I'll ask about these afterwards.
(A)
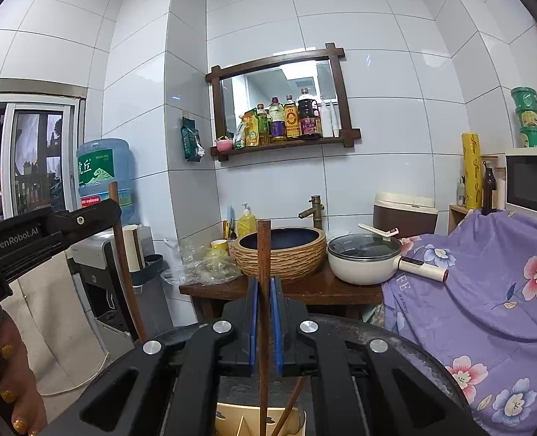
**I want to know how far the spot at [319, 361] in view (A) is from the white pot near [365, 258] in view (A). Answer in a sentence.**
The actual distance between the spot at [319, 361] in view (A) and the white pot near [365, 258] in view (A) is close to 0.685 meters.

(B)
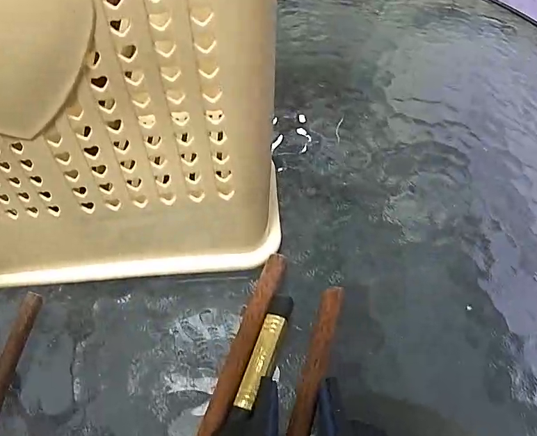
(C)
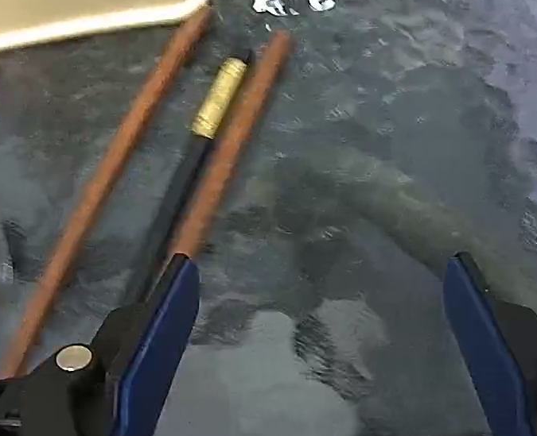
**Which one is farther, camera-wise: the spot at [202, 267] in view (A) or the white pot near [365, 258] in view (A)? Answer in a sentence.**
In terms of distance to the camera, between the spot at [202, 267] in view (A) and the white pot near [365, 258] in view (A) the larger belongs to the spot at [202, 267] in view (A).

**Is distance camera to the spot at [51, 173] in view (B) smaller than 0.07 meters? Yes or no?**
No.

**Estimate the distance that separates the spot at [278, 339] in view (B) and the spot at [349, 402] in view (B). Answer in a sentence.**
A straight line from the spot at [278, 339] in view (B) to the spot at [349, 402] in view (B) would be 0.031 meters long.

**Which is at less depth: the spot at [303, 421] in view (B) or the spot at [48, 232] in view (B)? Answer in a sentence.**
Of the spot at [303, 421] in view (B) and the spot at [48, 232] in view (B), nearest the camera position is the spot at [303, 421] in view (B).

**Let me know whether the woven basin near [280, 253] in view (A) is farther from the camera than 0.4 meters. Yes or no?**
Yes.

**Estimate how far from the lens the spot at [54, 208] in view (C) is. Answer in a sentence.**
The depth at the spot at [54, 208] in view (C) is 0.153 meters.

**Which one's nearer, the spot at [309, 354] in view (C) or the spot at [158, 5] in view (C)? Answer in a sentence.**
In the comparison between the spot at [309, 354] in view (C) and the spot at [158, 5] in view (C), the closer to the camera is the spot at [309, 354] in view (C).

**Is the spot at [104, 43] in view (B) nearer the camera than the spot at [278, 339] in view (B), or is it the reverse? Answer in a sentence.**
In the comparison between the spot at [104, 43] in view (B) and the spot at [278, 339] in view (B), the closer to the camera is the spot at [104, 43] in view (B).

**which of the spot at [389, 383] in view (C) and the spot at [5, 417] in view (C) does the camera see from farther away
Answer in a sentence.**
For the spot at [389, 383] in view (C) versus the spot at [5, 417] in view (C), the deeper object is the spot at [389, 383] in view (C).

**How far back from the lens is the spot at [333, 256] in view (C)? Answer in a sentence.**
The spot at [333, 256] in view (C) is at a depth of 0.139 meters.

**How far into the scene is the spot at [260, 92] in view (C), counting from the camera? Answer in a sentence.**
From the lens, the spot at [260, 92] in view (C) is about 0.161 meters away.

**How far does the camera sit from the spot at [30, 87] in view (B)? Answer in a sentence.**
The spot at [30, 87] in view (B) is at a depth of 0.090 meters.

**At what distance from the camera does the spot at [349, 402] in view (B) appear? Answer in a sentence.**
Seen from the camera, the spot at [349, 402] in view (B) lies at a depth of 0.123 meters.

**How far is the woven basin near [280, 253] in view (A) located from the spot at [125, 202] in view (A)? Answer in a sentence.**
The real-world distance between the woven basin near [280, 253] in view (A) and the spot at [125, 202] in view (A) is approximately 0.682 meters.

